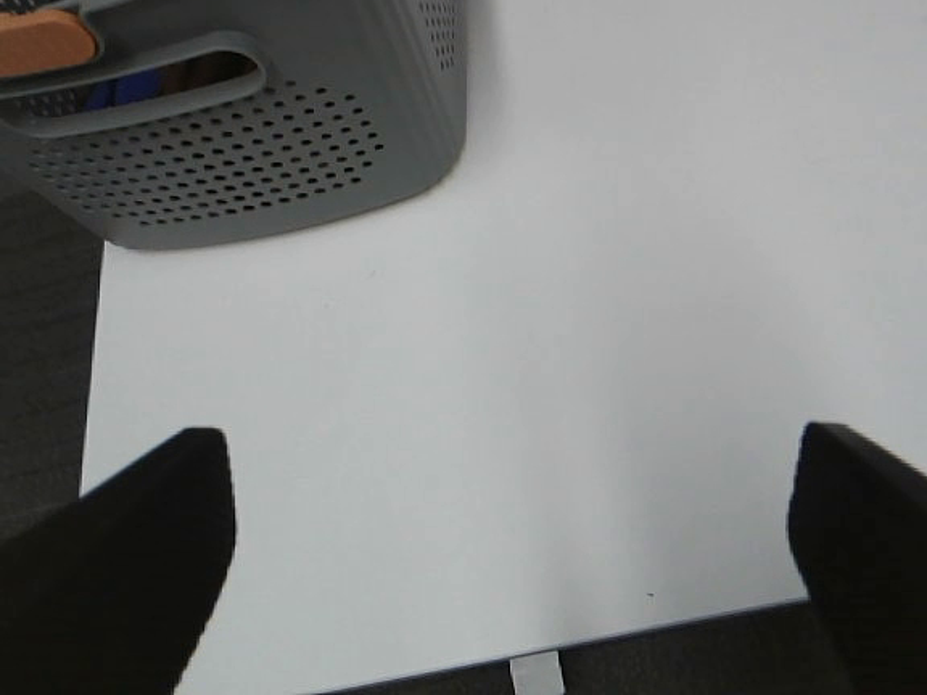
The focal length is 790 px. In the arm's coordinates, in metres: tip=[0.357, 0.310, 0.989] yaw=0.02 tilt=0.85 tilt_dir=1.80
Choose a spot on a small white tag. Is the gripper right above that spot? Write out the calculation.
Small white tag: pixel (535, 671)
Where the gripper would land: (634, 606)
Offset right in the image: about -0.046 m
Offset up in the image: about -0.025 m
Image right, in the arm's axes = (cos(yaw), sin(yaw)) = (cos(0.02), sin(0.02)) = (1.000, 0.020)
Image up, in the arm's axes = (-sin(yaw), cos(yaw)) = (-0.020, 1.000)
Move = offset right * image right + offset up * image up = -0.046 * (1.000, 0.020) + (-0.025) * (-0.020, 1.000) = (-0.045, -0.026) m
New position = tip + move = (0.357, 0.310) + (-0.045, -0.026) = (0.312, 0.284) m
Length of the move = sqrt((-0.045)^2 + (-0.026)^2) = 0.052 m
Lined up (within 0.02 m)? 0.052 >= 0.02, so no
